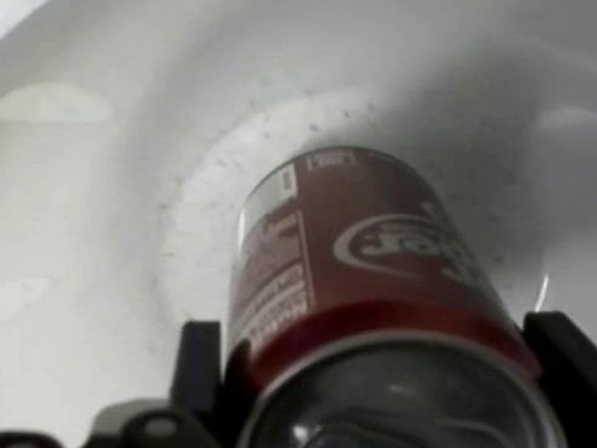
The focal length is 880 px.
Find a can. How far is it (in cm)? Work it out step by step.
Pixel: (382, 369)
Edge pixels: (226, 383), (520, 335)
Span in the image = √((520 − 226)² + (383 − 335)²) = 298 px
Real span ≈ 4.7 cm
Distance = focal length × real span ÷ span in the image = 880 × 4.7 ÷ 298 = 13.9 cm
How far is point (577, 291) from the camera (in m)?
0.233
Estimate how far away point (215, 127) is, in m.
0.228
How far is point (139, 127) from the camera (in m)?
0.222
